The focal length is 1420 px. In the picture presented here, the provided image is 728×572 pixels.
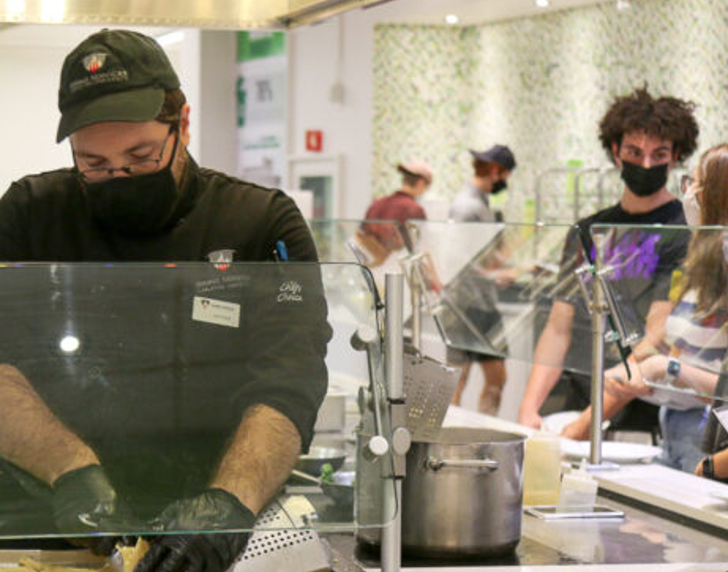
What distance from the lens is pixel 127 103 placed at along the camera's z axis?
217 cm

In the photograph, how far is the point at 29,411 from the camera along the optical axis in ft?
5.59

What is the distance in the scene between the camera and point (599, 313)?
124 inches

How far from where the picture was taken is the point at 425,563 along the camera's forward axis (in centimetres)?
230

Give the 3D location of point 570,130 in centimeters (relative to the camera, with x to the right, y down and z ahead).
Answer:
(141, -106, 967)

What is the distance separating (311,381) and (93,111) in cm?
63

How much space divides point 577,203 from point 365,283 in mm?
7033

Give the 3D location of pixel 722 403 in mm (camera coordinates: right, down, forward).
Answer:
(772, 253, 3085)

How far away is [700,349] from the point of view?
3038 millimetres

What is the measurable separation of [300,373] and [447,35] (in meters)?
9.24

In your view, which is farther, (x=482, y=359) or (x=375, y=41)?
(x=375, y=41)

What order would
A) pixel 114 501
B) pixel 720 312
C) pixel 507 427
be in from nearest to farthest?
pixel 114 501 < pixel 720 312 < pixel 507 427

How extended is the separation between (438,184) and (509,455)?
8.62 m

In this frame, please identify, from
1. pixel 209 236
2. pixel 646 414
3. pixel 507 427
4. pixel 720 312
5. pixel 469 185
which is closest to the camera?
pixel 209 236

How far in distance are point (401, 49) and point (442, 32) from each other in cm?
35

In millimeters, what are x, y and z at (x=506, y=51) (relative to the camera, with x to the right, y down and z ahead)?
(1042, -1720, 10419)

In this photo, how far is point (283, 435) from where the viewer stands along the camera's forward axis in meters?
1.77

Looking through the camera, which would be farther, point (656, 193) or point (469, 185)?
point (469, 185)

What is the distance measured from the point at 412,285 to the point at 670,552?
1742 mm

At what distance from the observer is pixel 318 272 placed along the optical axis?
1.85 m

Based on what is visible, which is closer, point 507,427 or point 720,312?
point 720,312

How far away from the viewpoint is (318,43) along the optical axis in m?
11.3

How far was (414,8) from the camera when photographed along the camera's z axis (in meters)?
10.1
